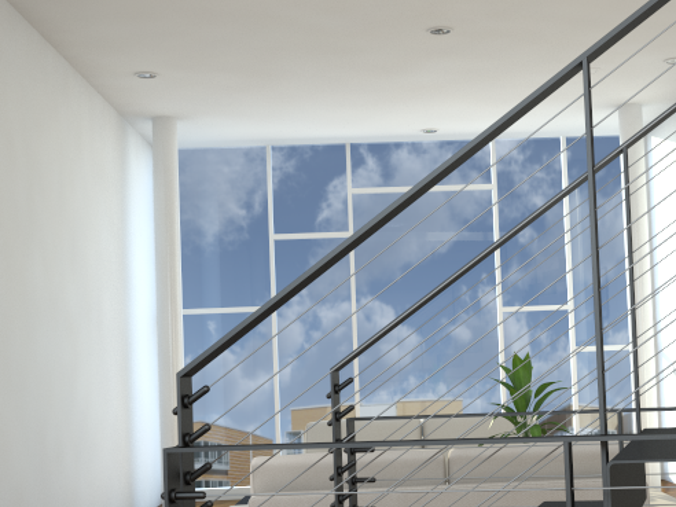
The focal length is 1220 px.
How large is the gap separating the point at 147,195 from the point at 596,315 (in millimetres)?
6483

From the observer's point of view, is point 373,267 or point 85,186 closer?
point 85,186

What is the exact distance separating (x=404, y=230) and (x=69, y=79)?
2949 mm

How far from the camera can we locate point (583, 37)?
5.90 m

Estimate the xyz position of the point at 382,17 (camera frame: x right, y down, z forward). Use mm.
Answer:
(204, -1056, 5498)

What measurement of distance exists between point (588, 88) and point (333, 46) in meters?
4.07

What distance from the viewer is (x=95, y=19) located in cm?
547

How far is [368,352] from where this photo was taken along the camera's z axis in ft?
27.5

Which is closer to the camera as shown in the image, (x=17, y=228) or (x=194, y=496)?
(x=194, y=496)

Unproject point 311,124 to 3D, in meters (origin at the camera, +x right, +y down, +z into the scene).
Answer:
(-0.16, -0.82, 7.81)

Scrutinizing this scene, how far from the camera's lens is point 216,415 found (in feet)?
27.4

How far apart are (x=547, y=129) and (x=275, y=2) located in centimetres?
338

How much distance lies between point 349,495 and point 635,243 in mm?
4765

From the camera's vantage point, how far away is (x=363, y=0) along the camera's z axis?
525cm

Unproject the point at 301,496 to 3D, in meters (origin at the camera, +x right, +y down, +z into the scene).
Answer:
(-0.11, 0.77, 3.84)

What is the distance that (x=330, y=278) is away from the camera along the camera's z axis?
8420 mm

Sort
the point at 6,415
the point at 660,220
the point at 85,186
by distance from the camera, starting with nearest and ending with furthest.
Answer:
1. the point at 6,415
2. the point at 85,186
3. the point at 660,220

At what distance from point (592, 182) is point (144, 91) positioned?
513 cm

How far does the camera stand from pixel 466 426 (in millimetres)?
6541

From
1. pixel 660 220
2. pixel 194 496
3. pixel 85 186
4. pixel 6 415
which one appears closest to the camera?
pixel 194 496

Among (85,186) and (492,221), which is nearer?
(85,186)

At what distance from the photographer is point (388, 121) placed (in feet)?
25.5

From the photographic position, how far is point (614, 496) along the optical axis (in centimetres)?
199
